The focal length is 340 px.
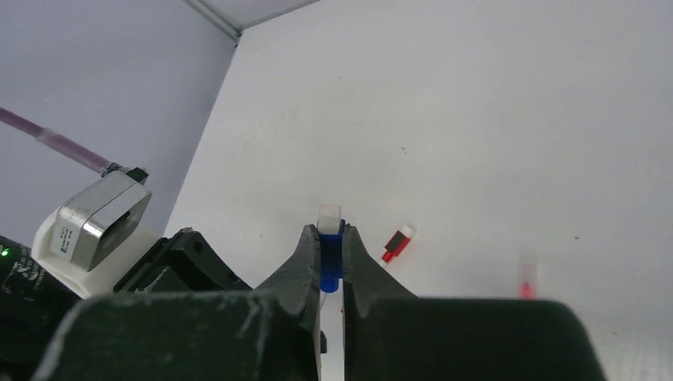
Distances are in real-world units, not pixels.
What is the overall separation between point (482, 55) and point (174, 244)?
355 mm

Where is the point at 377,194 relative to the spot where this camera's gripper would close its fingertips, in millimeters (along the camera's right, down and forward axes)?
(47, -16, 243)

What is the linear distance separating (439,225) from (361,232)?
9.0cm

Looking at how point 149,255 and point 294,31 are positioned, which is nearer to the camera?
point 149,255

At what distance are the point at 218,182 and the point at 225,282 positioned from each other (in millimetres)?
407

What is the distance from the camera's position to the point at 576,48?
0.31m

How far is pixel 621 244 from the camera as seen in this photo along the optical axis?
9.72 inches

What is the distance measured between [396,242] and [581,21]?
0.27 metres

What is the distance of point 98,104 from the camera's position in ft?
2.12

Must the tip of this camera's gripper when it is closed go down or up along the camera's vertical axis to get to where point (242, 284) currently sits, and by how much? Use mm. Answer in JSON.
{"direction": "down", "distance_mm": 47}

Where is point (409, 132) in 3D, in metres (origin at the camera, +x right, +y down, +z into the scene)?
(0.082, -0.070, 0.396)

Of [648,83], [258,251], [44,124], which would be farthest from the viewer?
[44,124]

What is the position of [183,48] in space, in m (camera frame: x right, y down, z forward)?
(-0.342, -0.322, 0.757)

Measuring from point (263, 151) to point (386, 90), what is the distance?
227 mm

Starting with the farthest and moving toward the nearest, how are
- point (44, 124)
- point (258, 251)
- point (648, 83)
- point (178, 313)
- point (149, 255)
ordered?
point (44, 124)
point (258, 251)
point (648, 83)
point (149, 255)
point (178, 313)

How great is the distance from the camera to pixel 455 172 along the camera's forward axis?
13.55 inches

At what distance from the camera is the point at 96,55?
2.074 ft

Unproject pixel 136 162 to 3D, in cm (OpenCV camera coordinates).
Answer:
(-41.9, -6.5, 71.0)

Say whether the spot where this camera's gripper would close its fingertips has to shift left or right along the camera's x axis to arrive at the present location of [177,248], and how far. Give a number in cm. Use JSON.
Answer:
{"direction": "left", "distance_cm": 10.2}

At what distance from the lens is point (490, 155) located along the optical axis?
0.33m

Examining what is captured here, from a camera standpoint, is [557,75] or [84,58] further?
[84,58]

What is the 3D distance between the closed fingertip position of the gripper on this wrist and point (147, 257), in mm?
139

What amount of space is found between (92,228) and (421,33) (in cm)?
41.7

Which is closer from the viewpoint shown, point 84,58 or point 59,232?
point 59,232

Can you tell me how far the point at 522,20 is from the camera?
35.7 centimetres

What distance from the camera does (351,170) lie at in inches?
16.88

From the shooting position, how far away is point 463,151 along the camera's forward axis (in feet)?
1.14
